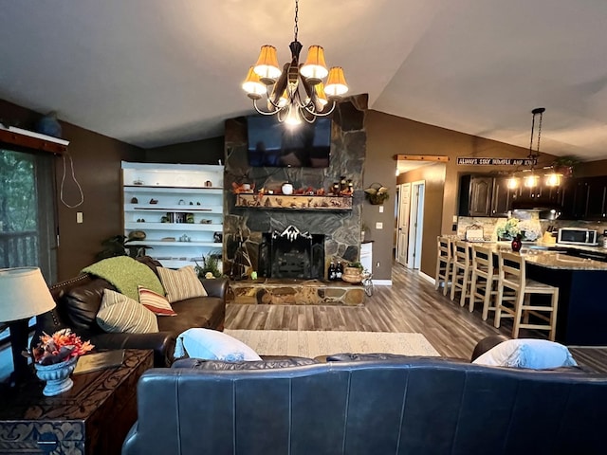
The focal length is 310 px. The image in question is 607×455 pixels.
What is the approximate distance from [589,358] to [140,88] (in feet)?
17.4

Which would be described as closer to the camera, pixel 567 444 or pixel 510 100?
pixel 567 444

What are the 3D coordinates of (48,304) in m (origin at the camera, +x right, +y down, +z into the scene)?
(-1.23, 0.37, 1.52)

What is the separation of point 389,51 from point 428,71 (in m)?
0.74

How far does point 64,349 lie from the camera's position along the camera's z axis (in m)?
1.44

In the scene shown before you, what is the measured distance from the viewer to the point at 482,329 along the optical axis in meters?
3.85

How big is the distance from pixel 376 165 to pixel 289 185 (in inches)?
74.4

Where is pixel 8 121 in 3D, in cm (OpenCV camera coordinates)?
(-263, -94, 280)

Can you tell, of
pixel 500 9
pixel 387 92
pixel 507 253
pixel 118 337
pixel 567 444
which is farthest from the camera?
pixel 387 92

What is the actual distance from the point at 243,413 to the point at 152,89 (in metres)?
3.34

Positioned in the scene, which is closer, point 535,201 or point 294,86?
point 294,86

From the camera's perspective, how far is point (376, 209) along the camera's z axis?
19.3ft

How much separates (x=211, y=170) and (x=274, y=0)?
3233 mm

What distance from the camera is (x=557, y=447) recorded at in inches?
47.3

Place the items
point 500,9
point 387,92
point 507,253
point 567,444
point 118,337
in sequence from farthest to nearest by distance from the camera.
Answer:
point 387,92
point 507,253
point 500,9
point 118,337
point 567,444

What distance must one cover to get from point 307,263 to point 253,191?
1.44 m

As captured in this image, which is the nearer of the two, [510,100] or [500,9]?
[500,9]

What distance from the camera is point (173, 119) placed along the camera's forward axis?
4.38 metres

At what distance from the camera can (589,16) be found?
2.48m

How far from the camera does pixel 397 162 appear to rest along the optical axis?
241 inches

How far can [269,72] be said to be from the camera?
6.84 ft

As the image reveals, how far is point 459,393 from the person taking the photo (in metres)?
1.15

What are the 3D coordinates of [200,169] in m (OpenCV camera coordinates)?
(-1.70, -0.96, 5.20)
